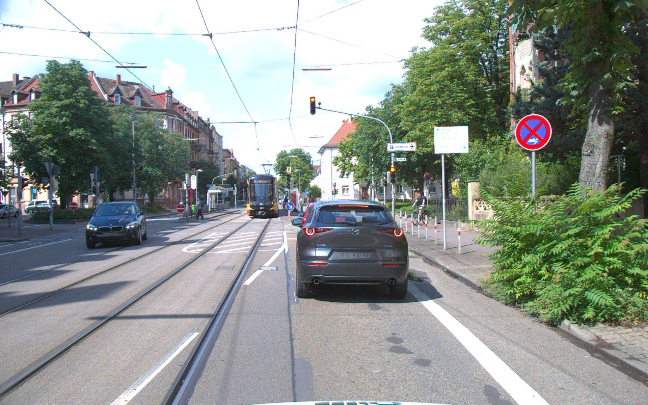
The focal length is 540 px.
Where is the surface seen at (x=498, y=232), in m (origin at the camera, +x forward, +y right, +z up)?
(9.03, 2.80, -0.52)

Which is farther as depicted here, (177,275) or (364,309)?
(177,275)

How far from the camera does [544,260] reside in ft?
26.3

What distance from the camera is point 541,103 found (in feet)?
46.2

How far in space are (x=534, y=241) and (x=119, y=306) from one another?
6.29 metres

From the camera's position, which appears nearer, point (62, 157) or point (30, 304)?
point (30, 304)

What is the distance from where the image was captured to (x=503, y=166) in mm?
24097

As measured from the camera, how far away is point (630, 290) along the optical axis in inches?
277

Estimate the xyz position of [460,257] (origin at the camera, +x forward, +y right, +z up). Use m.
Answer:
(14.40, 3.48, -1.45)

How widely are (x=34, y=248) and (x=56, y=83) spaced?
31.7m

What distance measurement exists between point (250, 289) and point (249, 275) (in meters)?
1.92

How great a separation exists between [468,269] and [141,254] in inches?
365

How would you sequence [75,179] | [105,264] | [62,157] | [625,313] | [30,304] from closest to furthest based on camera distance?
[625,313] → [30,304] → [105,264] → [62,157] → [75,179]

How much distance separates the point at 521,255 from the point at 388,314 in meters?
2.42

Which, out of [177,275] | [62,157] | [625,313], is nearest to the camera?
[625,313]

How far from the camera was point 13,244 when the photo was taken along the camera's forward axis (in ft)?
77.3

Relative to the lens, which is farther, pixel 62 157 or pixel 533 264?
pixel 62 157

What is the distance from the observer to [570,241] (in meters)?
7.45

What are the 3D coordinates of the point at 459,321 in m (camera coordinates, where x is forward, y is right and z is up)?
(7.13, 1.70, -1.53)

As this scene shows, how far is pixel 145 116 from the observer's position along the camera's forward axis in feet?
240

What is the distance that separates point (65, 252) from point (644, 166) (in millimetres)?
17242

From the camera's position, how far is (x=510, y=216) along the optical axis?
9138 millimetres

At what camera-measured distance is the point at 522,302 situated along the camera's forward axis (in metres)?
8.30
